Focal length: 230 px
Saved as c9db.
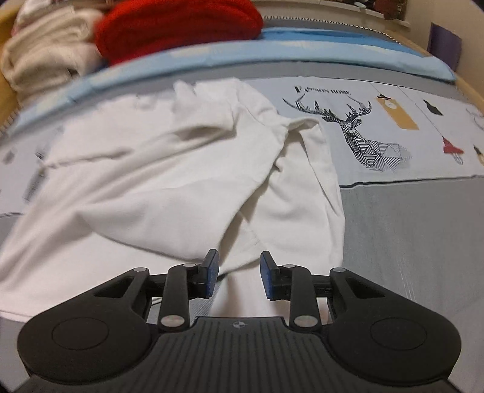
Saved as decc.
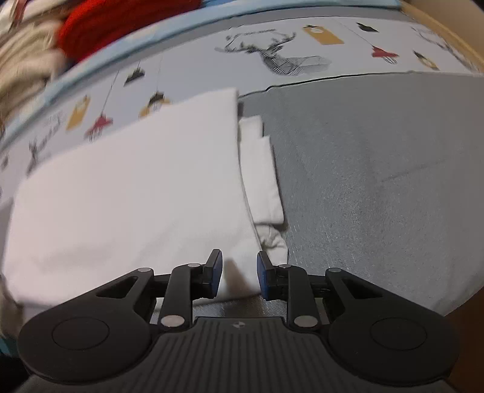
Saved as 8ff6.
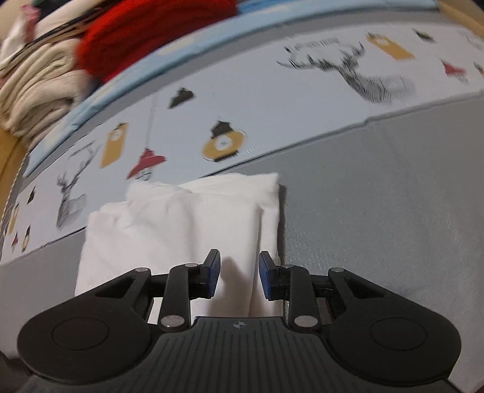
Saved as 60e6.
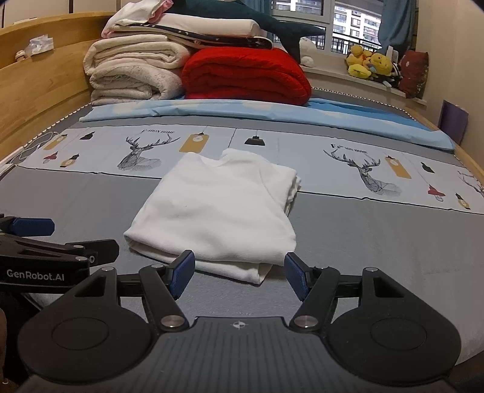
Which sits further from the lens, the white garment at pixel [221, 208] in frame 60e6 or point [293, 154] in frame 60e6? point [293, 154] in frame 60e6
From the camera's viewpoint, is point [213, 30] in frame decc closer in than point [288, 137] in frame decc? nope
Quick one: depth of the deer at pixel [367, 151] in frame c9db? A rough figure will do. around 12 inches
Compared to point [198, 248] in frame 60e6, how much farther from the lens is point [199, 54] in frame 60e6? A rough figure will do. around 22 inches
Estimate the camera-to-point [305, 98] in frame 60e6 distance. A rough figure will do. around 36 inches
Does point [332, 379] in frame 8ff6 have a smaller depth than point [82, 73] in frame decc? yep
